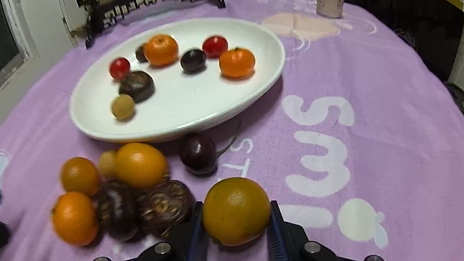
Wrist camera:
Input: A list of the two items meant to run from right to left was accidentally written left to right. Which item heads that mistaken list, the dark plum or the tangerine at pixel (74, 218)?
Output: The tangerine.
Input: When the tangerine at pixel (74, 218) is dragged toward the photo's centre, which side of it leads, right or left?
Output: Right.
